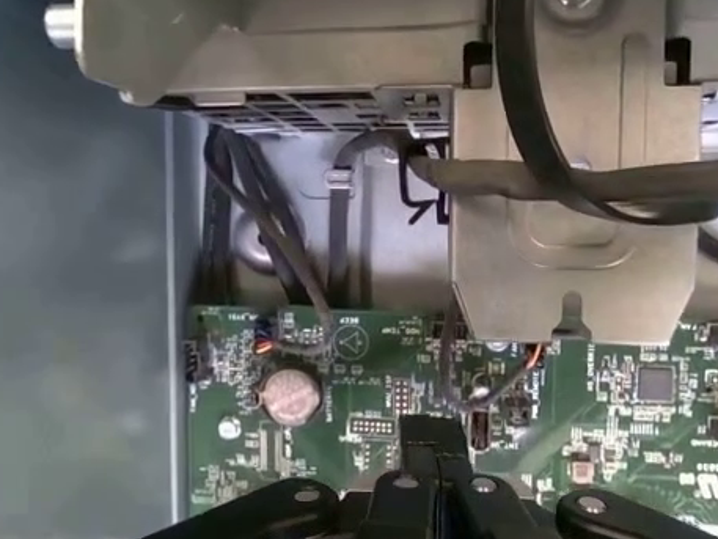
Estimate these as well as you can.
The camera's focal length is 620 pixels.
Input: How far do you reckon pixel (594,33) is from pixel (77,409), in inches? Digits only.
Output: 5.9
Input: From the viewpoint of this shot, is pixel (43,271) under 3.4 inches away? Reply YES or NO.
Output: NO
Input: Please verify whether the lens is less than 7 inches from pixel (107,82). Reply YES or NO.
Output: YES
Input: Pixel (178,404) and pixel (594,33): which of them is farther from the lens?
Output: pixel (178,404)
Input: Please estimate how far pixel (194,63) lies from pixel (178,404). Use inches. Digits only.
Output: 5.2
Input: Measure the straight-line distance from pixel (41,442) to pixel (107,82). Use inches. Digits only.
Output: 4.0
